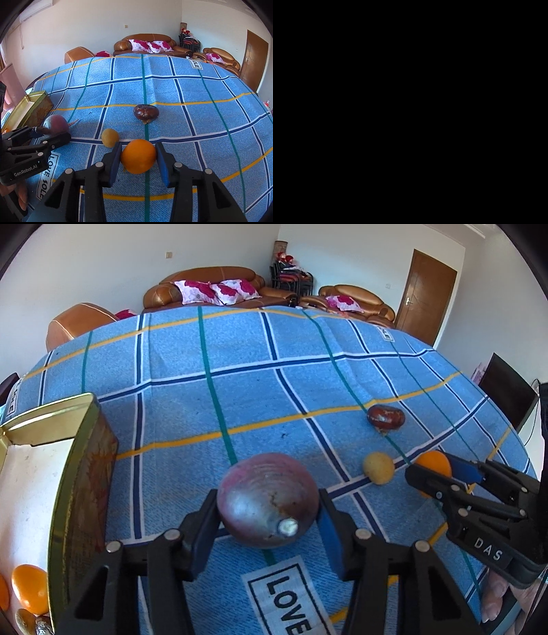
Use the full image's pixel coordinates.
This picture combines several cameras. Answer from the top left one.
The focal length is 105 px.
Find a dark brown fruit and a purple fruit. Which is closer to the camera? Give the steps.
Dark brown fruit: at (146, 112), depth ≈ 15.2 cm
Purple fruit: at (56, 125), depth ≈ 12.0 cm
Depths: 12.0 < 15.2
Answer: purple fruit
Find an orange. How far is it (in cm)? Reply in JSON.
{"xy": [138, 156], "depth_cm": 9.0}
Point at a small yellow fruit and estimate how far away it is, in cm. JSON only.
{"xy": [110, 137], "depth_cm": 13.2}
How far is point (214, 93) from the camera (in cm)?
19.4
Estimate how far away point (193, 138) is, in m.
0.14
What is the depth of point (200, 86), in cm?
20.9
